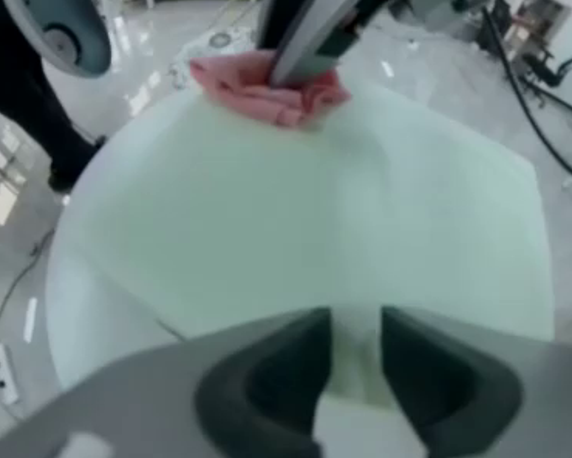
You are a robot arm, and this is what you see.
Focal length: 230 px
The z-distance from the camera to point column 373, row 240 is 12.4 cm.
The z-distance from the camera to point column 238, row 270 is 12.9 cm.
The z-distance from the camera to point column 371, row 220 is 12.7 cm.
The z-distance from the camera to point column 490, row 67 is 167.1 cm.
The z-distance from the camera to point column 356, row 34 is 10.8 cm.
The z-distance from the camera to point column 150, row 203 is 14.6 cm.
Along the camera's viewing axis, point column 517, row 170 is 13.0 cm out.
